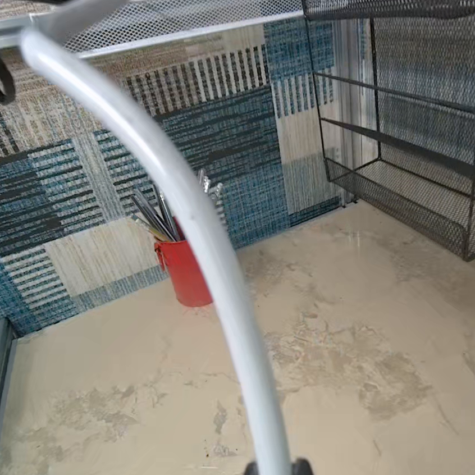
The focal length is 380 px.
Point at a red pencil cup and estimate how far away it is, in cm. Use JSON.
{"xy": [178, 262], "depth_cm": 58.0}
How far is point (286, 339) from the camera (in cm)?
52.9
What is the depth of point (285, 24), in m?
0.670
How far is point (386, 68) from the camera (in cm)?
65.6
